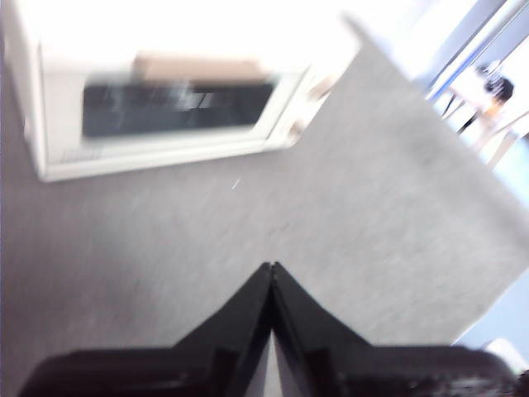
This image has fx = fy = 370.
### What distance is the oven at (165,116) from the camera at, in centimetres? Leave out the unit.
43.1

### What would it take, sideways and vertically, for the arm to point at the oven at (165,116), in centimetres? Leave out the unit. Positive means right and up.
[-12.1, 0.9]

